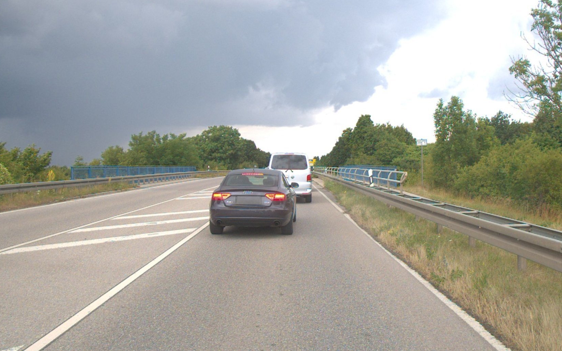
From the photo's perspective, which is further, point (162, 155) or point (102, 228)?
point (162, 155)

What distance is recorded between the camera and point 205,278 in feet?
24.3

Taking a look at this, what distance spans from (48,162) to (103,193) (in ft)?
14.8

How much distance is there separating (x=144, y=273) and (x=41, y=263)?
194cm

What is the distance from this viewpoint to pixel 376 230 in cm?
1204

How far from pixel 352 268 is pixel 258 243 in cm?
308

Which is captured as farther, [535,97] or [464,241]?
[535,97]

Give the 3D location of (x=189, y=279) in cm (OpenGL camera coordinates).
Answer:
(-121, -130, -737)

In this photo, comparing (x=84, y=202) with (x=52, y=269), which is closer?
(x=52, y=269)

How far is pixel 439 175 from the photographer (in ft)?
88.9

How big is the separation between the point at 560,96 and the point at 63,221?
1409 centimetres

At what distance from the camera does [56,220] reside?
14941 mm

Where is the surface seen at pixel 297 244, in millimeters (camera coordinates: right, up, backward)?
(307, -1247, -10487)

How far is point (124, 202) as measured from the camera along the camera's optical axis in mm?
22112

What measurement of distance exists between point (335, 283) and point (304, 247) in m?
3.22

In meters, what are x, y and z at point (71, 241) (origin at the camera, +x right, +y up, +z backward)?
(-4.04, -1.21, -10.84)

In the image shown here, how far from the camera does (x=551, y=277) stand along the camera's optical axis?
6808mm

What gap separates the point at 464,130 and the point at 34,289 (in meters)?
25.1

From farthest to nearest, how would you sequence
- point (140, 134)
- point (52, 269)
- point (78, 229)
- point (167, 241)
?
point (140, 134) → point (78, 229) → point (167, 241) → point (52, 269)

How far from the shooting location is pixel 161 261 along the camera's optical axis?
8700 millimetres

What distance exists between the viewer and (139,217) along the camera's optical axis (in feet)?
51.5

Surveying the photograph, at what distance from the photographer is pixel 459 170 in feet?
81.4

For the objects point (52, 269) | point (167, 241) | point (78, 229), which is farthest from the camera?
point (78, 229)
